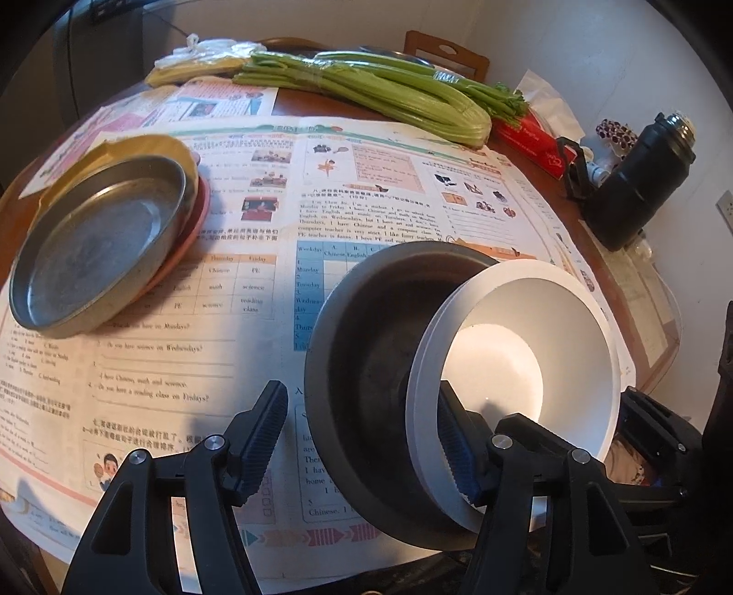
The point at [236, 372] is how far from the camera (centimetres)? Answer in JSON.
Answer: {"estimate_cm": 12.6}
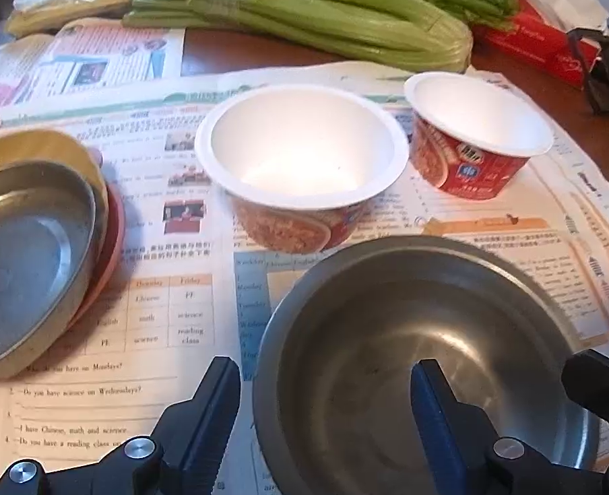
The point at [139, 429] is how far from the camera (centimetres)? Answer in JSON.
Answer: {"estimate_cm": 16.0}
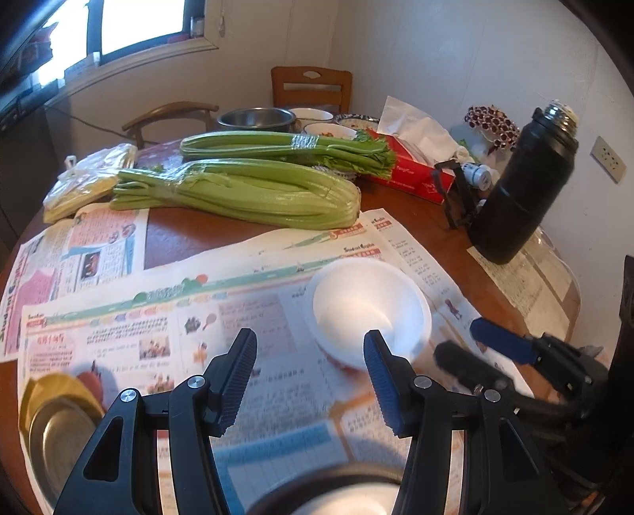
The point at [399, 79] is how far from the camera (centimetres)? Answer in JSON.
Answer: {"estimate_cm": 72.2}
